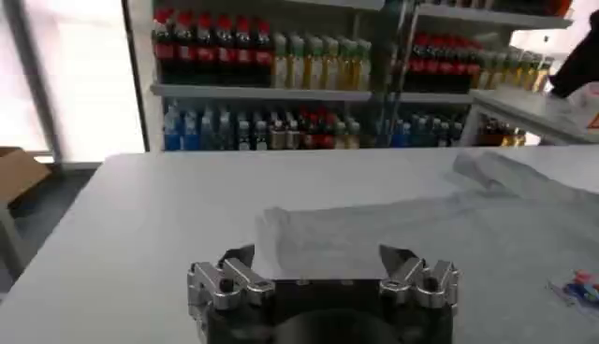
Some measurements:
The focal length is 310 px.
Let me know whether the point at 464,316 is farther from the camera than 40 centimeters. no
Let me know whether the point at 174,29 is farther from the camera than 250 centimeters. no
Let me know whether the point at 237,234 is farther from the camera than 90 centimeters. no
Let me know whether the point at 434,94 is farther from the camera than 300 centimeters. no
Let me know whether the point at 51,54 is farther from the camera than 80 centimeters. yes
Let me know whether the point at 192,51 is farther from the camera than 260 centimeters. no
